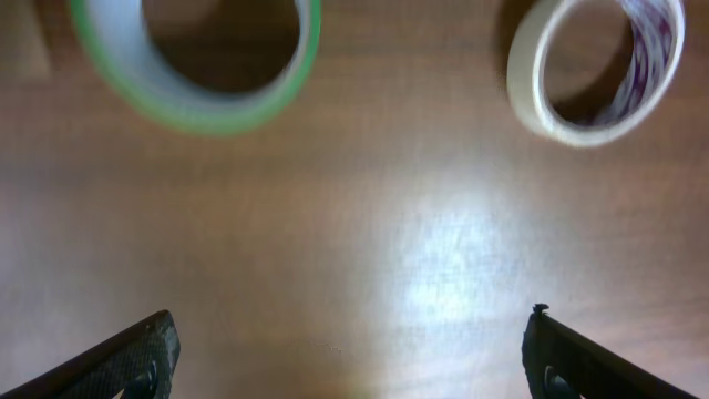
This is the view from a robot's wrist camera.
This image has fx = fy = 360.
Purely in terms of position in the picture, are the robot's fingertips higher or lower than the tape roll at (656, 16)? In the picture, the robot's fingertips appear lower than the tape roll at (656, 16).
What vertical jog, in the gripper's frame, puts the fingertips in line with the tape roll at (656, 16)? In the gripper frame, the vertical correction needed to align with the tape roll at (656, 16) is 8.1 cm up.
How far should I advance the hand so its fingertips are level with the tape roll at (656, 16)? Measured along the approach axis, the fingertips are short of the tape roll at (656, 16) by 15.3 cm.
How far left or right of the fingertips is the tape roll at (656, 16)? Taken left-right from the claw, the tape roll at (656, 16) is located 16.9 cm right.
